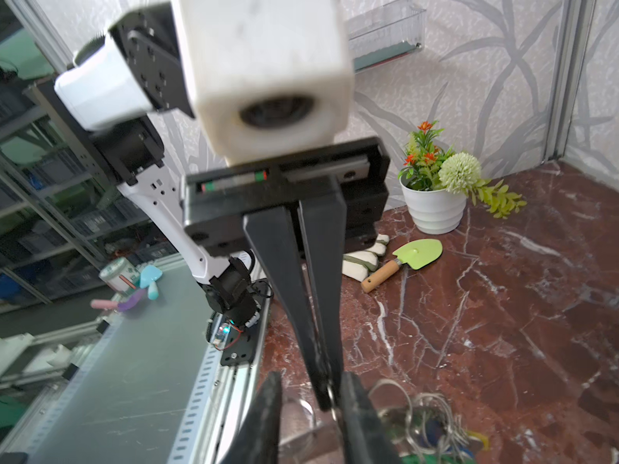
The surface at <24, 425> appears at a camera distance of 0.567 m.
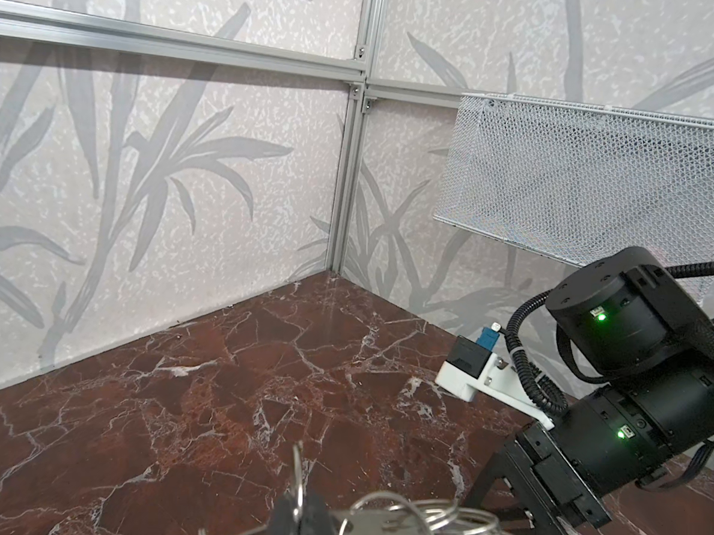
The surface at <164, 149> appears at a camera distance of 0.567 m.
